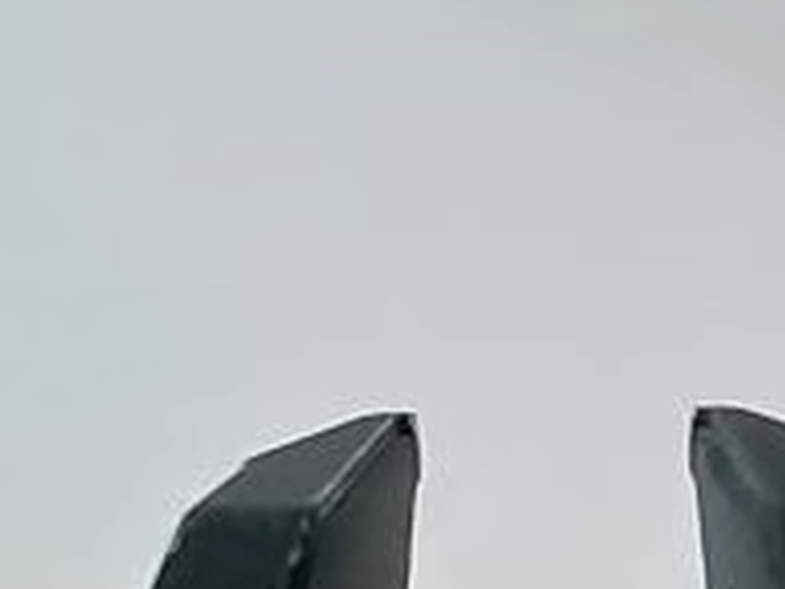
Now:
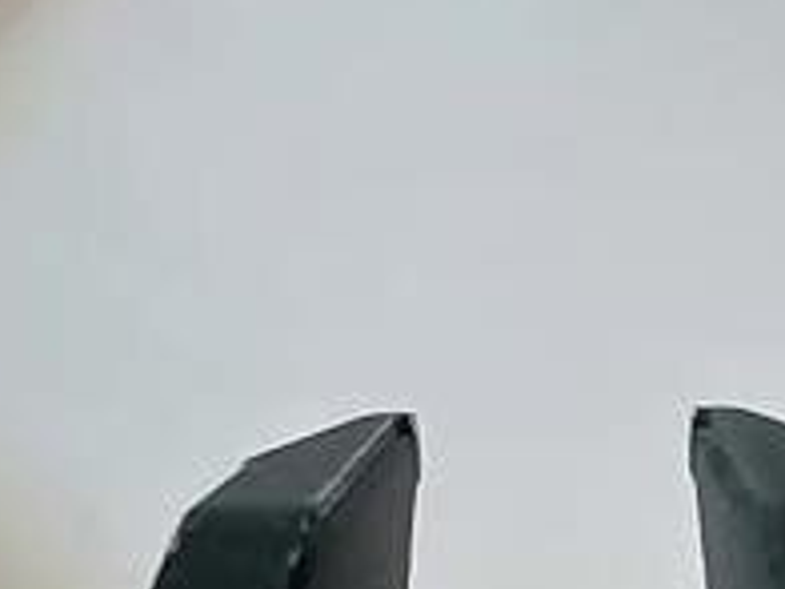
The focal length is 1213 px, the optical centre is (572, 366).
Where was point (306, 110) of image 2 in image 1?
out of view
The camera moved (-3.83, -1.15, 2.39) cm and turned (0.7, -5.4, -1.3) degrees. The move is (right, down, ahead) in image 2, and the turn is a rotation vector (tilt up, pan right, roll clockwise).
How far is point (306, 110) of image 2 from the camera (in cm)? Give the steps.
Same point in image 1: out of view, so can't triangulate
Depth ≈ 21.2 cm
